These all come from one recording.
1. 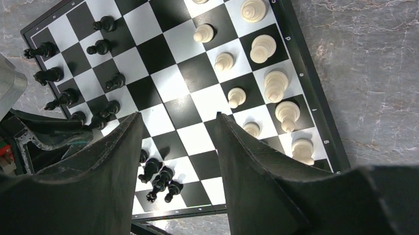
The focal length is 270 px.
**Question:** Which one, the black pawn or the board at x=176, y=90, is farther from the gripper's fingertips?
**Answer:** the black pawn

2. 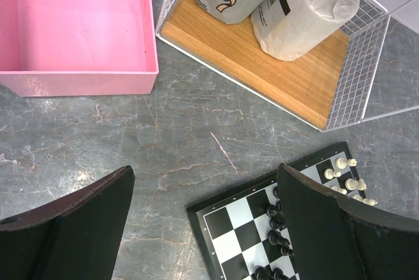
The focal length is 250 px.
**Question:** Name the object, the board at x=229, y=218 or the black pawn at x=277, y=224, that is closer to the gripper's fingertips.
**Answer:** the board

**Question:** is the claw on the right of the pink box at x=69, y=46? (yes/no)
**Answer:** yes

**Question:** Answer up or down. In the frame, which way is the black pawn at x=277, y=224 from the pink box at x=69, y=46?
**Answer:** down

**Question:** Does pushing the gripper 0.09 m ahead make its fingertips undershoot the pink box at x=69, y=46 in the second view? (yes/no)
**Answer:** yes

